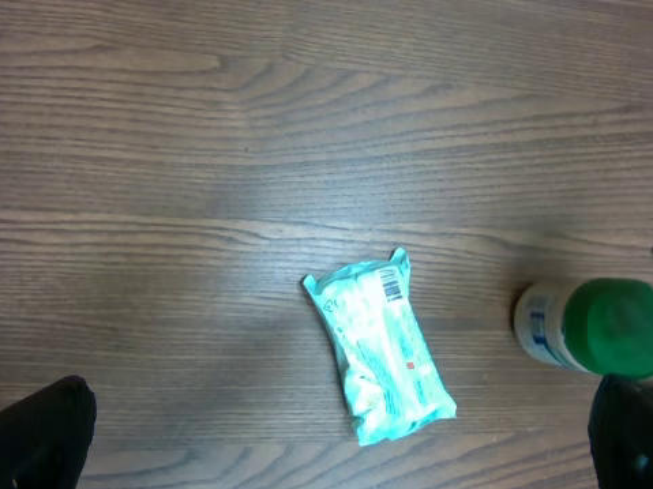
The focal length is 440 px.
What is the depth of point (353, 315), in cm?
31.2
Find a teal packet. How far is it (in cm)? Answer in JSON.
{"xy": [397, 395], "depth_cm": 30.9}
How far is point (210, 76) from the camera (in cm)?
32.7
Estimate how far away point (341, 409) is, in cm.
32.9
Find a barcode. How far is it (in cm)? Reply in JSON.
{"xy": [387, 273], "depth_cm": 32.1}
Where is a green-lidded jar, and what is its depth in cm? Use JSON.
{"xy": [593, 326], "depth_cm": 27.8}
